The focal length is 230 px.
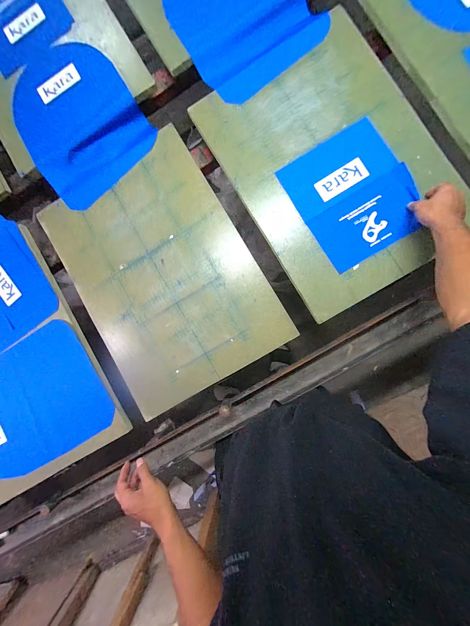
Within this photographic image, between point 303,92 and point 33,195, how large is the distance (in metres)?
0.819

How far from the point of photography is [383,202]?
537mm

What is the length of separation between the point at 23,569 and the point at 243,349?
2110 millimetres

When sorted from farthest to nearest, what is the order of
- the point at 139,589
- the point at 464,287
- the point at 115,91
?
the point at 139,589, the point at 115,91, the point at 464,287

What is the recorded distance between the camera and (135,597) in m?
1.024

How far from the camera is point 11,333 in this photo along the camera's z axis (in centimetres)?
64.7

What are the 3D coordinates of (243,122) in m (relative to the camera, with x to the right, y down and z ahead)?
(0.021, -0.469, 0.559)

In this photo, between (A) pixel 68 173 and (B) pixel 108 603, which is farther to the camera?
(B) pixel 108 603

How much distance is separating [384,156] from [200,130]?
454 mm

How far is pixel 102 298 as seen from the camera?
1.979 feet

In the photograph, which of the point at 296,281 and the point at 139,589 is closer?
the point at 296,281

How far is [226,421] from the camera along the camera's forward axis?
57.5 centimetres

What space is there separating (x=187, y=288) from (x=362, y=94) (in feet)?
2.015

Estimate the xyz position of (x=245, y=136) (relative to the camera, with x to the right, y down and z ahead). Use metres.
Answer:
(0.027, -0.436, 0.562)

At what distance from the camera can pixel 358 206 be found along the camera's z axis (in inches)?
21.48

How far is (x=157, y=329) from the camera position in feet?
1.945

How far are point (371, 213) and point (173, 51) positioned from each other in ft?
2.117

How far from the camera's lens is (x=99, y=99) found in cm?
63.5

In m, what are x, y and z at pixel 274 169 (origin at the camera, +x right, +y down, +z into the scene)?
(0.097, -0.354, 0.560)

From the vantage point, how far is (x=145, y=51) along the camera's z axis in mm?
626

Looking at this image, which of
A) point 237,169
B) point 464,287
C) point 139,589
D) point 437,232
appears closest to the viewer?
point 464,287

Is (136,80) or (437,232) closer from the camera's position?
(437,232)

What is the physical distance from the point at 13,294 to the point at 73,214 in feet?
0.947
